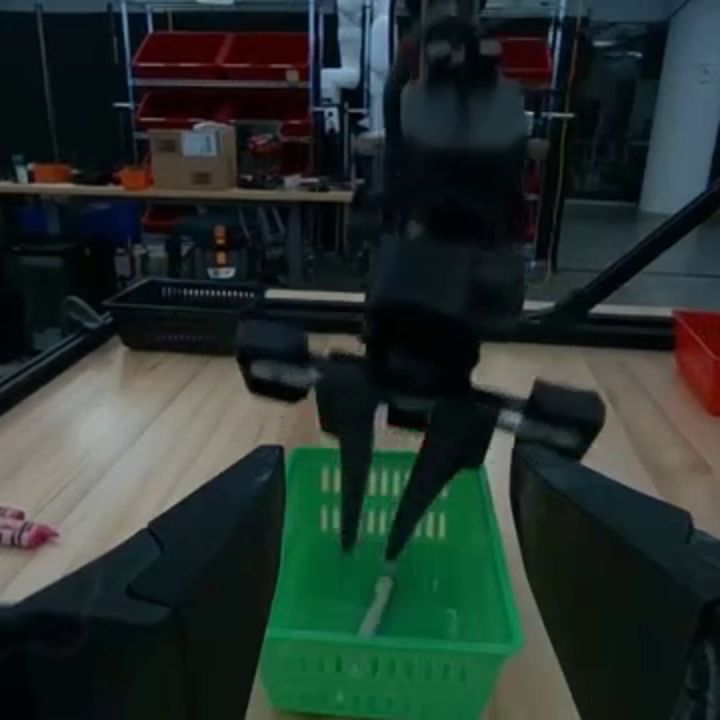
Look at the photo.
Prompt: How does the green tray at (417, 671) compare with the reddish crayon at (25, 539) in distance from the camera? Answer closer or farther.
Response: closer

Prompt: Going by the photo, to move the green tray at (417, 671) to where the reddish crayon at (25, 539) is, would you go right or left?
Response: left

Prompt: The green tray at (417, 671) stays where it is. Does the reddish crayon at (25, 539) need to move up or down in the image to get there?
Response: down

